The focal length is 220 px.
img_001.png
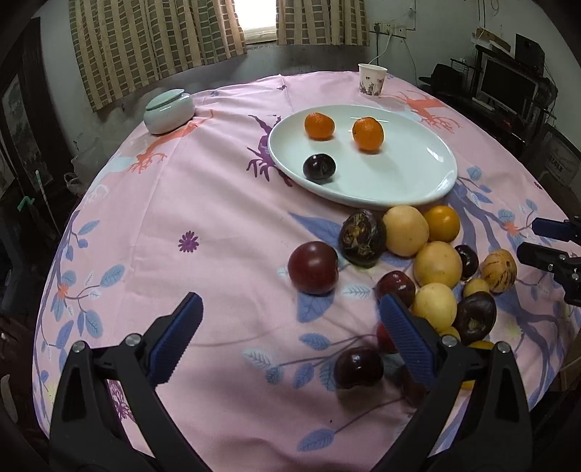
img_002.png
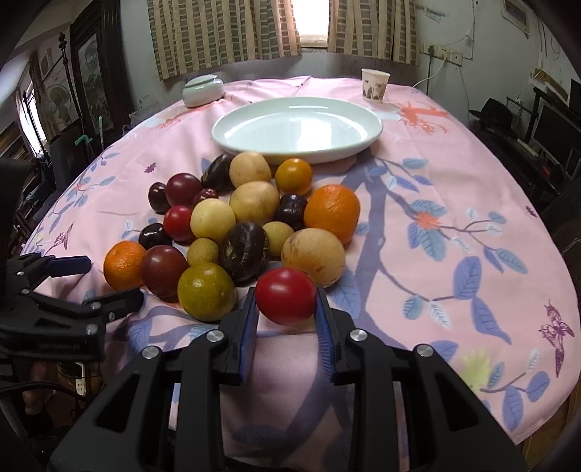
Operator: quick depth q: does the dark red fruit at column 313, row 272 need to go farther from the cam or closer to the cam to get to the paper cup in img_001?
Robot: Farther
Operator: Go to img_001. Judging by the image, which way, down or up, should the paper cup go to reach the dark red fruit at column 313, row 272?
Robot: Down
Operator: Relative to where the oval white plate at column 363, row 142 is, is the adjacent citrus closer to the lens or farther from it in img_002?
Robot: Closer
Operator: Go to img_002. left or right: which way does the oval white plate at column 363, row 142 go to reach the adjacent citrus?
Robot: Left
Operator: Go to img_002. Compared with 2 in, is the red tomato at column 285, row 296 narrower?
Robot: Yes
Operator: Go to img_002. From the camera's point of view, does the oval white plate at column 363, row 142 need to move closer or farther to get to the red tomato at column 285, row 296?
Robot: Closer
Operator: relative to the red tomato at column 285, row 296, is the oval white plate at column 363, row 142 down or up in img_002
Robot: Up
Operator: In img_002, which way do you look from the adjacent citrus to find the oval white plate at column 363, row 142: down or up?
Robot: Up
